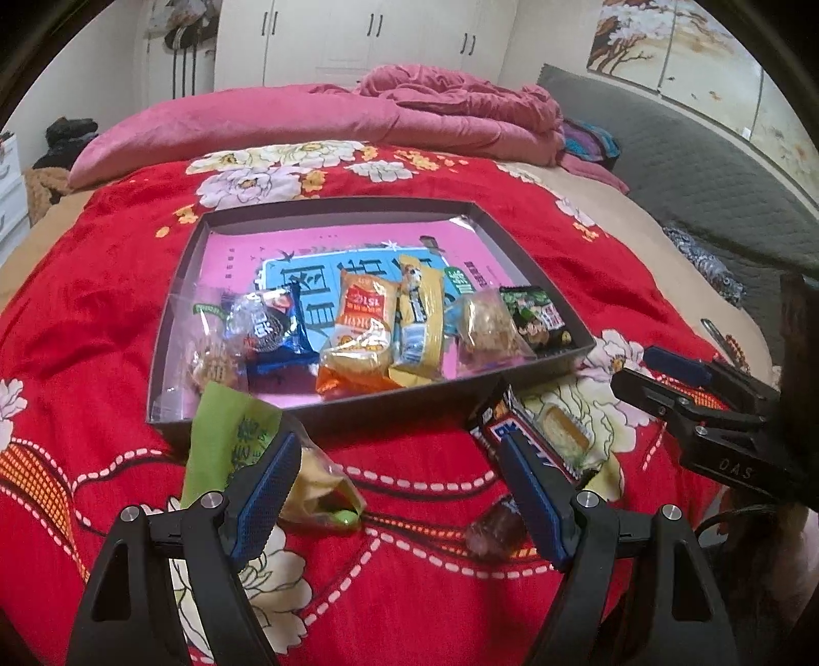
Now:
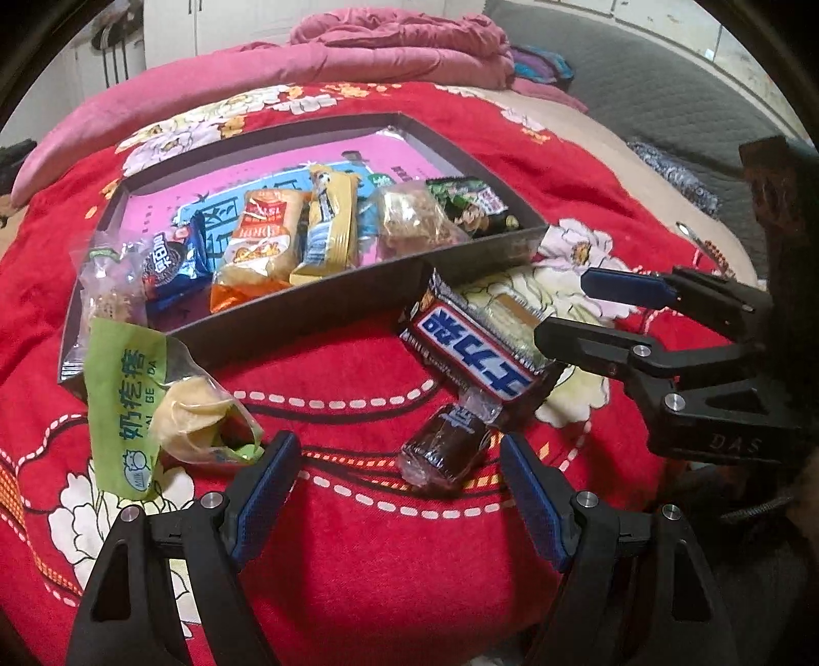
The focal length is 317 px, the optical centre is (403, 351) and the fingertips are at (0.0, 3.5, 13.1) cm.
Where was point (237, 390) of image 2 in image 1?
[336, 464]
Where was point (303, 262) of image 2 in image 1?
[400, 359]
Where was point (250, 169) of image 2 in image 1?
[334, 237]
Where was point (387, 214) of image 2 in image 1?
[471, 324]
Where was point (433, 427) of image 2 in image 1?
[495, 511]
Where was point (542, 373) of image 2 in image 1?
[579, 478]
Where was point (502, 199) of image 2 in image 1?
[561, 314]
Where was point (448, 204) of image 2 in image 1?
[516, 314]
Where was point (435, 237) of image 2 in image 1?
[507, 350]
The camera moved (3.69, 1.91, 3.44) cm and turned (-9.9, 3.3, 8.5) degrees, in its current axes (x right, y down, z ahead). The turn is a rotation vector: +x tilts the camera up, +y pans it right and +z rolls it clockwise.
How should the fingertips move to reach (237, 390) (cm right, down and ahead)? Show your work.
Match in image 1: (336, 464)
Lens distortion: too large to triangulate
Depth ≈ 12.8 cm
Right of the camera ≈ -7.5 cm
Down from the camera ≈ 1.8 cm
From the fingertips = (right, down, depth) - fingertips = (-7.5, 1.8, 12.8) - (0.0, 3.5, 13.1) = (-7.5, -1.7, -0.3) cm
Between the fingers? no
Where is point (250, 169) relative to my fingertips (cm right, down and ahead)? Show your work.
Match in image 1: (334, 237)
Lens distortion: too large to triangulate
Depth ≈ 23.1 cm
Right of the camera ≈ -14.1 cm
Down from the camera ≈ -16.7 cm
From the fingertips = (right, down, depth) - fingertips = (-14.1, -16.7, 23.1) - (0.0, 3.5, 13.1) = (-14.1, -20.2, 10.0) cm
Between the fingers? no
